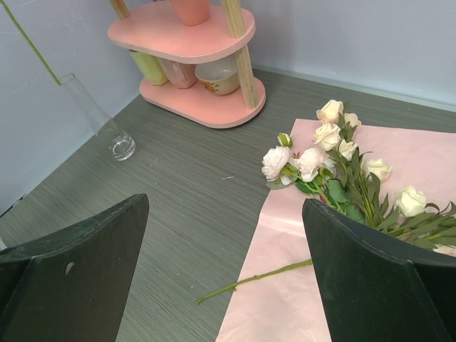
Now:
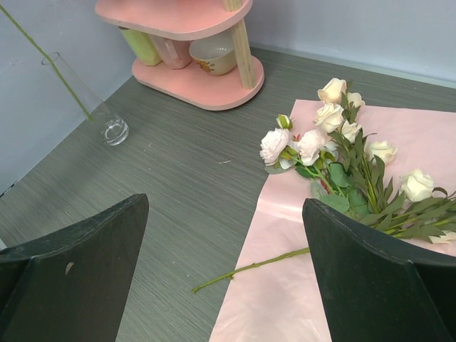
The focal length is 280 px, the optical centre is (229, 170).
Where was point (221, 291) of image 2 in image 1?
[224, 302]
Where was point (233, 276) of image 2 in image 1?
[235, 288]
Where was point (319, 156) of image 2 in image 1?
[318, 173]
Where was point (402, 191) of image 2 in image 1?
[397, 206]
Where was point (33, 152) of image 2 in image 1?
[41, 166]
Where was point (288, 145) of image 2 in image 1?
[288, 162]
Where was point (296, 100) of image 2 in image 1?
[296, 120]
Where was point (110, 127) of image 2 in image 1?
[118, 143]
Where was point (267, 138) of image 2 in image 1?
[269, 155]
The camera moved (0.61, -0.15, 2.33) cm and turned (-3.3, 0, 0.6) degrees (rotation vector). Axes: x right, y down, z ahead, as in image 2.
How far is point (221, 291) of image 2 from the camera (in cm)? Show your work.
In image 1: (224, 302)
Lens distortion: small
Corrected for the turn = (224, 302) rotated by (3.3, 0, -0.6) degrees = (225, 283)
Disparity in y = 283 - 291 = -8 px, too small to triangulate
Depth: about 40.5 cm
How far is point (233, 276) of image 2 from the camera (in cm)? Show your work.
In image 1: (235, 288)
Lens distortion: small
Corrected for the turn = (235, 288) rotated by (3.3, 0, -0.6) degrees = (236, 269)
Disparity in y = 269 - 276 = -7 px, too small to triangulate
Depth: about 41.2 cm
